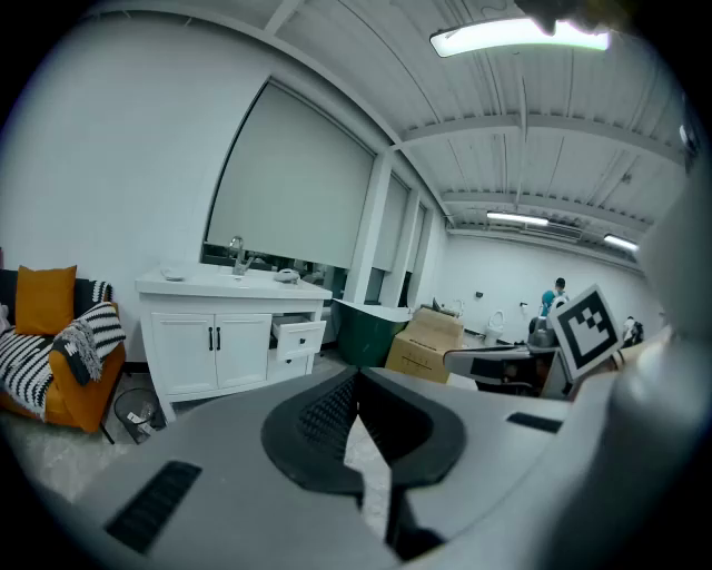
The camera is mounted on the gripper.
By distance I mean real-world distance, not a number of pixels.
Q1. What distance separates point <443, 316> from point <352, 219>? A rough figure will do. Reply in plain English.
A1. About 5 ft.

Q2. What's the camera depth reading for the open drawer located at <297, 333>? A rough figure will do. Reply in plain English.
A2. The open drawer located at <297, 333> sits about 3 ft away.

